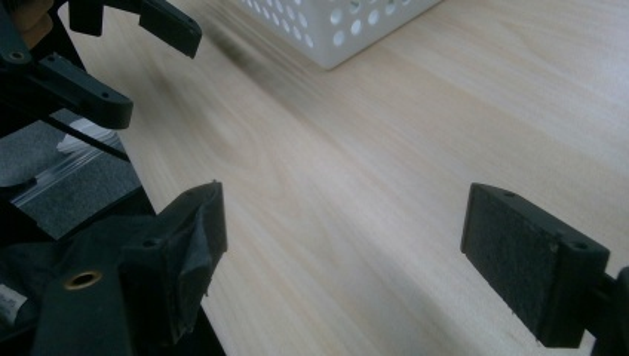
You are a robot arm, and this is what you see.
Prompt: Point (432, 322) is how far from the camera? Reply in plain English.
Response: 132 millimeters, roughly.

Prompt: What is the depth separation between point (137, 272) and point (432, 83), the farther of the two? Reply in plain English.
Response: 141 millimeters, approximately.

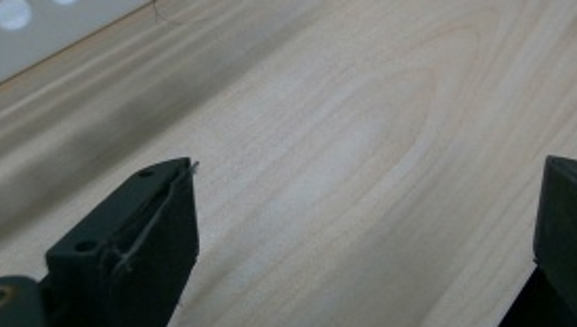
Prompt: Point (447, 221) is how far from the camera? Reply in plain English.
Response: 128 millimeters, roughly.

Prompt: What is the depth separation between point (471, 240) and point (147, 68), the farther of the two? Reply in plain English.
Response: 20 millimeters, approximately.

